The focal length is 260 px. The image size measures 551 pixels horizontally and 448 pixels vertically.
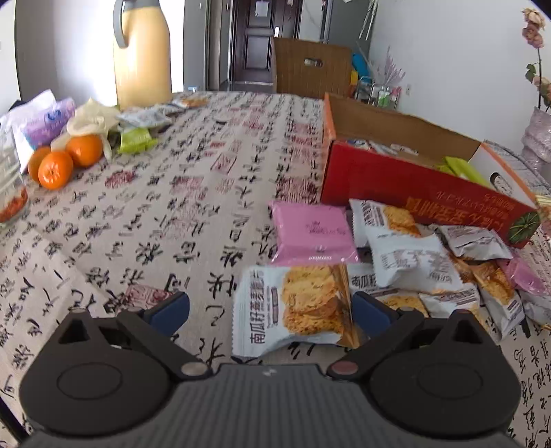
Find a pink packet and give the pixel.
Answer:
(311, 232)

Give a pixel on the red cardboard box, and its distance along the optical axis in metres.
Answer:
(395, 182), 0.218 metres

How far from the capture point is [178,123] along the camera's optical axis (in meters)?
0.405

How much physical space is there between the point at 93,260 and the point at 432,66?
73.99 inches

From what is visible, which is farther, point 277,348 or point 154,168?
point 154,168

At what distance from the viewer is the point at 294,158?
0.324 metres

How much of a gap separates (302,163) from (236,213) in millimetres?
129

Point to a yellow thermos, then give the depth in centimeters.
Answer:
(141, 55), 39.7 centimeters

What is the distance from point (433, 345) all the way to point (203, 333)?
12.9 centimetres

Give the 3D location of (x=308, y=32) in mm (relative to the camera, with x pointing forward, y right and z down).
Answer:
(3360, 628, -3341)

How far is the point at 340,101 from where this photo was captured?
371 mm

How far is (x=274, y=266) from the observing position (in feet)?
0.556

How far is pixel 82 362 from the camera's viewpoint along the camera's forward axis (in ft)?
0.160

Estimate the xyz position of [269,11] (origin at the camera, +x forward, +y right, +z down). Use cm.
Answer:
(313.5, -2.1, -364.8)

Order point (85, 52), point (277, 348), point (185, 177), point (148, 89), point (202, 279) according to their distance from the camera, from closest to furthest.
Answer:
point (277, 348), point (202, 279), point (185, 177), point (148, 89), point (85, 52)

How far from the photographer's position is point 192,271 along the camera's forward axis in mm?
182

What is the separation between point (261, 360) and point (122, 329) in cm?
8.9

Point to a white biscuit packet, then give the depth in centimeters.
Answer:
[293,306], 14.7 centimeters

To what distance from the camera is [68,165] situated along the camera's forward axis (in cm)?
24.1

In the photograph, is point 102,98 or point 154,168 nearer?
point 154,168

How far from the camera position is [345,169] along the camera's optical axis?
22.1 cm
